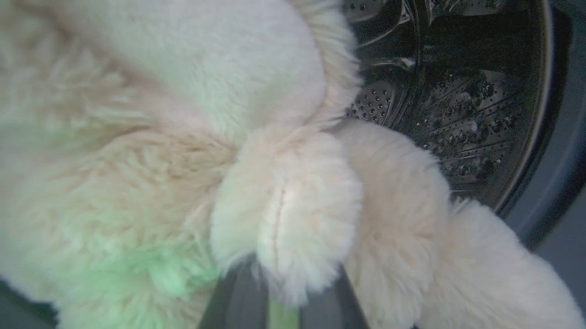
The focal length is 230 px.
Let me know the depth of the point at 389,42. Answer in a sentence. The point at 389,42 sits 37.5 centimeters from the camera.
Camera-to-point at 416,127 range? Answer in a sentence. The point at 416,127 lies at roughly 39.3 centimeters from the camera.
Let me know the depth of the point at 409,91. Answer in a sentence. The point at 409,91 has a depth from the camera of 41.2 centimeters.
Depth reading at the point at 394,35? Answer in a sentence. The point at 394,35 lies at roughly 37.1 centimeters from the camera.
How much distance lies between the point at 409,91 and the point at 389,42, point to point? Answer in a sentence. Between the point at 409,91 and the point at 389,42, the distance is 9.8 centimeters.
